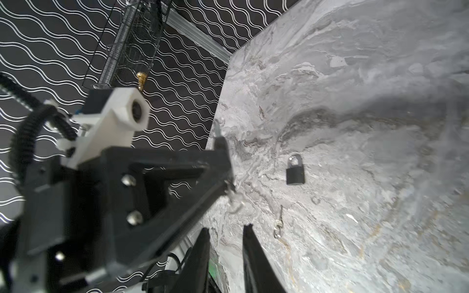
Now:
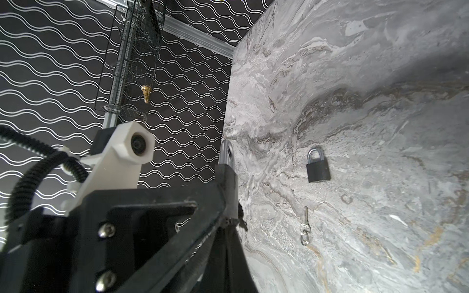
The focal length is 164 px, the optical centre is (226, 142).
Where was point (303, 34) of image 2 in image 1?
[296, 57]
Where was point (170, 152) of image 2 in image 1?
[155, 143]
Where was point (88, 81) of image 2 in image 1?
[79, 55]
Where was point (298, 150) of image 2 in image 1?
[280, 156]
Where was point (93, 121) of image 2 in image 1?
[78, 98]
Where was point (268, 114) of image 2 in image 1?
[257, 121]
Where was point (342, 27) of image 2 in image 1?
[328, 59]
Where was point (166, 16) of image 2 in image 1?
[171, 10]
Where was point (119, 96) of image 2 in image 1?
[110, 77]
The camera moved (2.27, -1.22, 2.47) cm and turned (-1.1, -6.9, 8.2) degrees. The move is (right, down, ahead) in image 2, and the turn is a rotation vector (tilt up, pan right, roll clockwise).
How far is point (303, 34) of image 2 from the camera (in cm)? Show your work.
Match in image 1: (296, 57)
Lens distortion: small, but non-square pixels can throw off triangulation
Depth ≈ 33.6 cm
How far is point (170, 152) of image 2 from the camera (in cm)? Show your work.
Match in image 1: (155, 143)
Lens distortion: small
Without the rotation = (155, 143) rotated by (1.1, 6.9, -8.2) degrees = (178, 148)
Shift in x = 178 - 170 = 8 px, too small to triangulate
Depth ≈ 63.3 cm
